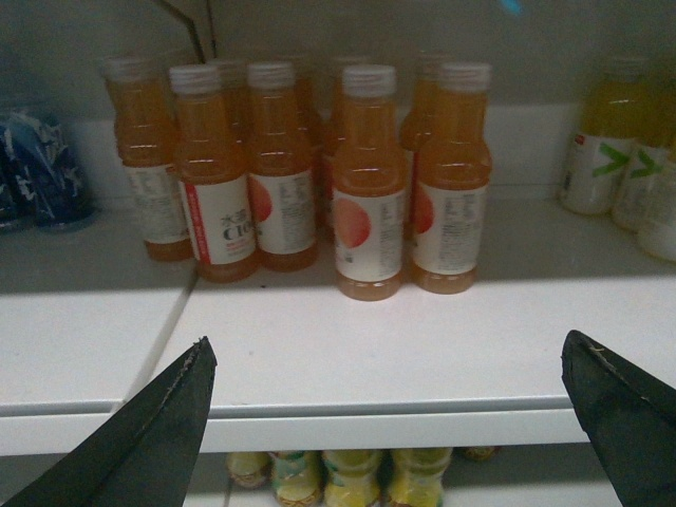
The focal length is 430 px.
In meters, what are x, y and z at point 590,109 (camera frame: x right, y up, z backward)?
(0.286, 0.183, -0.497)

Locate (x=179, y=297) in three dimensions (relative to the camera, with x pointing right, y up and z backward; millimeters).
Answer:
(-157, -31, -395)

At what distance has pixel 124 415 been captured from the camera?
7.4cm

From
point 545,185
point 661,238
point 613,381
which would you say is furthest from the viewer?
point 545,185

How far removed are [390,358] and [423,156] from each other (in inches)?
6.77

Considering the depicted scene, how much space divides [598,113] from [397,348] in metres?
0.377

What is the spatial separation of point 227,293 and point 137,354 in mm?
100

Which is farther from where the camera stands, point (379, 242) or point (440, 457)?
point (440, 457)

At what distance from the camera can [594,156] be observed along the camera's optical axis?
1.660ft

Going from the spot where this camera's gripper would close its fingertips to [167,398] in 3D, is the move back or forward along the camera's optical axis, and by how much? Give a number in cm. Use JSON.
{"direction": "back", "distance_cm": 2.3}

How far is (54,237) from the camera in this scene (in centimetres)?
50.5

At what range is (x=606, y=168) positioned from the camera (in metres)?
0.506

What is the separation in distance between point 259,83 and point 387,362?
9.93 inches

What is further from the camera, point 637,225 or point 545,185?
point 545,185

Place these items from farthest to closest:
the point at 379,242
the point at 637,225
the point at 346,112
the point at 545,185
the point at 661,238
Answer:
the point at 545,185, the point at 637,225, the point at 661,238, the point at 379,242, the point at 346,112

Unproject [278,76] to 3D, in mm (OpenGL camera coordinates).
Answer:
(-58, 156, -352)

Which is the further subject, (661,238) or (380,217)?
(661,238)

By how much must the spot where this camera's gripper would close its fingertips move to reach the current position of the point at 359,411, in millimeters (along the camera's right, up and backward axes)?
(-1, -80, -196)

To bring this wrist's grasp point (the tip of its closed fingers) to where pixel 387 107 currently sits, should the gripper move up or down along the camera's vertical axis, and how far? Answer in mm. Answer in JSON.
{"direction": "up", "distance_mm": 146}

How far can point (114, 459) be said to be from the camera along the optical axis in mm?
65

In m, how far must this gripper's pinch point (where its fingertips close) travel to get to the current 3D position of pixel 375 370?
0.232

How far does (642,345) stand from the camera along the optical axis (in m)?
0.343

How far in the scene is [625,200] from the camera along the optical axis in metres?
0.499

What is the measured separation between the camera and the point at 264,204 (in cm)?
39.8

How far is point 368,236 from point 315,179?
101mm

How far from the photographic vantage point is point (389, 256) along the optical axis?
0.384m

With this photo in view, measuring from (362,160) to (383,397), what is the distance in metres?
0.186
